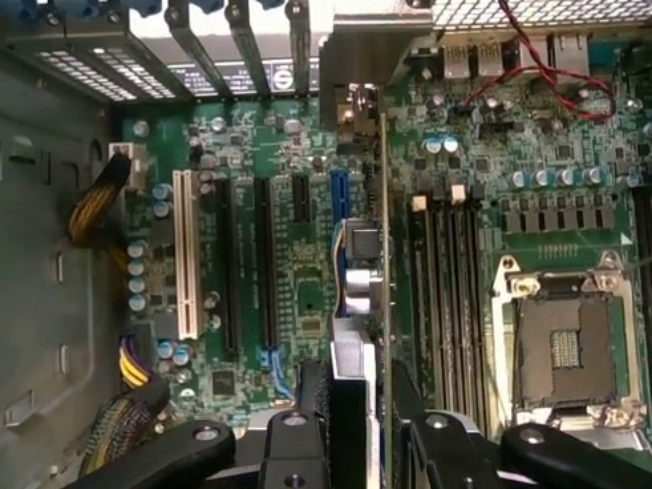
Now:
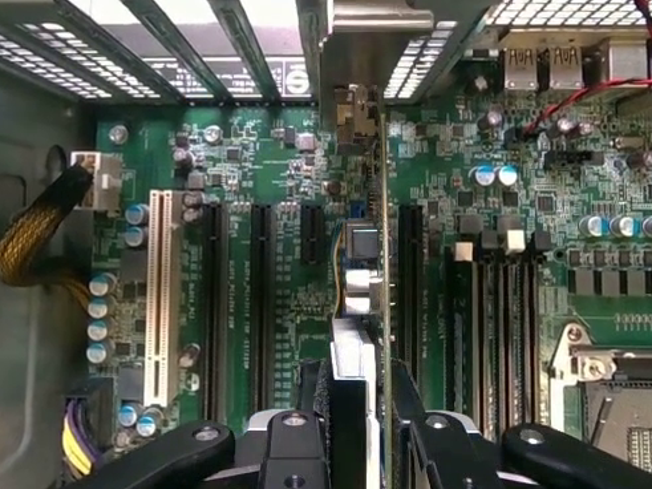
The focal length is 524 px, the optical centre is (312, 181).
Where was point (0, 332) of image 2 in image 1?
[70, 283]
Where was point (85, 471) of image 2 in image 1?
[140, 385]
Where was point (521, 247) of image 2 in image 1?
[462, 198]
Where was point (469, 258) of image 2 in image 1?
[423, 207]
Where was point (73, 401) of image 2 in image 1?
[125, 338]
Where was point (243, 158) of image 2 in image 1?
[244, 142]
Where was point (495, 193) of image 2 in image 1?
[443, 159]
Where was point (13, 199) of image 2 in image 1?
[70, 182]
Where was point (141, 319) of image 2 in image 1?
[170, 275]
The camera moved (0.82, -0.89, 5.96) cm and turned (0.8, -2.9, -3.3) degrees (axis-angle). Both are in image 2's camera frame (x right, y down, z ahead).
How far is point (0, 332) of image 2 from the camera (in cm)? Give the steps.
Match in image 1: (70, 283)
Lens distortion: small
Without the rotation = (70, 283) rotated by (-0.8, 2.9, 3.3) degrees = (95, 275)
Disparity in x = 95 − 0 = 95 px
Pixels from centre = 95 − 312 = -217 px
Depth = (focal length × move right − pixels from centre × move ahead) / disparity = (524 × 0.82 − (-217) × 5.96) / 95 = (429.68 − (-1293.32)) / 95 = 1723 / 95 = 18.1 cm
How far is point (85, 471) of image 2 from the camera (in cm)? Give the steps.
Match in image 1: (140, 385)
Lens distortion: small
Without the rotation = (140, 385) rotated by (-0.8, 2.9, 3.3) degrees = (157, 381)
Disparity in y = 381 − 471 = -90 px
Pixels from centre = 381 − 181 = 200 px
Depth = (focal length × move down − pixels from centre × move ahead) / disparity = (524 × (-0.89) − 200 × 5.96) / (-90) = (-466.36 − 1192) / (-90) = -1658.36 / (-90) = 18.4 cm
